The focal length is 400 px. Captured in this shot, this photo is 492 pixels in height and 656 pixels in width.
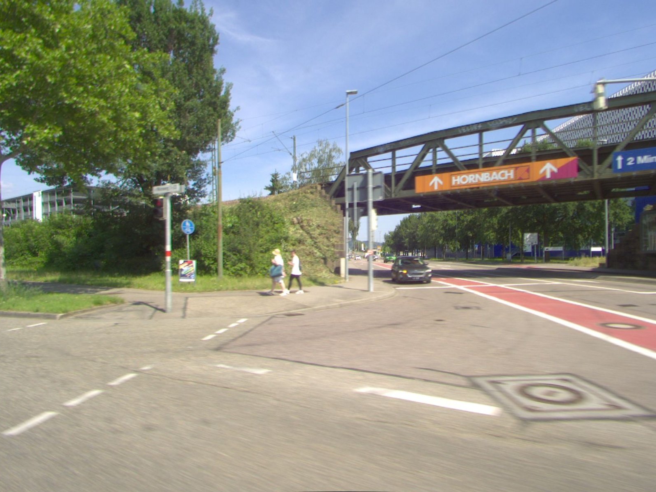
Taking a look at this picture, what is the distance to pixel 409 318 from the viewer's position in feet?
31.4

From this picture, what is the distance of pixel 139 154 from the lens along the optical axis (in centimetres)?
1585

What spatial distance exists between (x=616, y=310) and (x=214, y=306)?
11023mm

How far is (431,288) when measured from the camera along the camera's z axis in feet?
60.1

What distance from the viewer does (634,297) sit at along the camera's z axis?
41.3 ft

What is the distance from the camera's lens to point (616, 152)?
19.5 metres

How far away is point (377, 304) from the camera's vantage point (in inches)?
482

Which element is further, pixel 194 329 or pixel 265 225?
pixel 265 225

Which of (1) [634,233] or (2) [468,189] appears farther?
(1) [634,233]

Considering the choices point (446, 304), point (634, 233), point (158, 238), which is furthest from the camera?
point (634, 233)

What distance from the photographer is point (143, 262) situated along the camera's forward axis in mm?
27756

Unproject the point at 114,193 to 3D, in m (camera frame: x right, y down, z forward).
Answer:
(-11.99, -2.82, 23.16)

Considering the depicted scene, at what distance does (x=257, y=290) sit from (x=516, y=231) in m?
59.1

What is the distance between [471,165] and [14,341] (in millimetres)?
23309

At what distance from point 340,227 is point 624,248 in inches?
877

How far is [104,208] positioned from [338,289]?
18.8 m

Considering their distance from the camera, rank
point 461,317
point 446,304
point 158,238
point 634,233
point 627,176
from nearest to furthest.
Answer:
point 461,317, point 446,304, point 627,176, point 158,238, point 634,233

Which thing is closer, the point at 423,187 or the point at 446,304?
the point at 446,304

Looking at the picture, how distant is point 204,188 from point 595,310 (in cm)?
2460

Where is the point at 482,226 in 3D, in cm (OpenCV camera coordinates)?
(2798, -330, 7192)

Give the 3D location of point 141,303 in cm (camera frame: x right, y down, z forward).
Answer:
(-581, 174, 1276)

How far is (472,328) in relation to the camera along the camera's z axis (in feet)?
26.7

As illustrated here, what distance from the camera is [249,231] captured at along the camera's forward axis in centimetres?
2407
